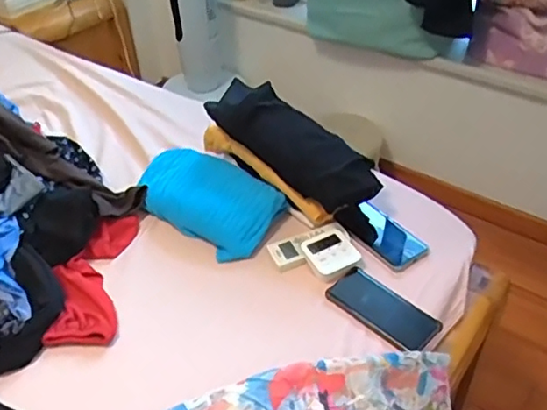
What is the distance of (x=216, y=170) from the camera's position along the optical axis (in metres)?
1.06

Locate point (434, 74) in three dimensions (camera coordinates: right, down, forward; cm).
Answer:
(44.9, -36.5, 160.7)

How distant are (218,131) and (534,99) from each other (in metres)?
0.85

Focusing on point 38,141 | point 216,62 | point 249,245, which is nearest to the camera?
point 249,245

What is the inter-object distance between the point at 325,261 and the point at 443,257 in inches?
7.52

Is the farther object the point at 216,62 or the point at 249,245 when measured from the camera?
the point at 216,62

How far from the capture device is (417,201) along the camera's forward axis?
1012mm

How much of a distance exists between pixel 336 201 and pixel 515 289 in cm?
80.2

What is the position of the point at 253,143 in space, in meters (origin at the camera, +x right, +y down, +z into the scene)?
(-0.034, -0.108, 1.009)

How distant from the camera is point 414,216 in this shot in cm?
96.7

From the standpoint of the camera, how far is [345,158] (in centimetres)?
92.7

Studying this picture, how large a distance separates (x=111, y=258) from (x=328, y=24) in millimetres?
1096

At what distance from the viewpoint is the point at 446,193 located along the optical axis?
1.75 meters

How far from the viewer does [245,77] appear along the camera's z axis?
6.755 feet

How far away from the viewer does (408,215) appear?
0.97 metres

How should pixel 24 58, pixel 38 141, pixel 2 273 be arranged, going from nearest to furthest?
pixel 2 273 < pixel 38 141 < pixel 24 58

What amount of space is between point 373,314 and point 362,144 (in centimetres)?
111.9

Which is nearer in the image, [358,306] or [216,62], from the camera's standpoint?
[358,306]

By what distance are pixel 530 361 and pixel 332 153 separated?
792mm

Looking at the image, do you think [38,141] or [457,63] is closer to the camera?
[38,141]

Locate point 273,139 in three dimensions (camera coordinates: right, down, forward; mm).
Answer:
(0, -111, 979)

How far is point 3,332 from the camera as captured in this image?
79.0 cm

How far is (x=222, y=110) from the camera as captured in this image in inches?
40.75
